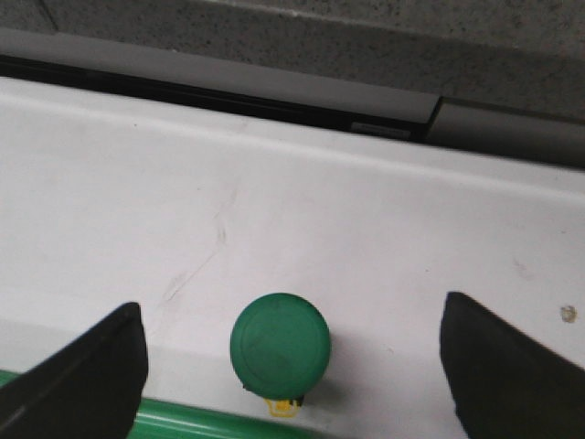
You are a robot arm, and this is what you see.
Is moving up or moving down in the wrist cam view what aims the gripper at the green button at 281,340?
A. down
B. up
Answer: A.
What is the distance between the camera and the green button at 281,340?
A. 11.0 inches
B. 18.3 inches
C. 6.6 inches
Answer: C.
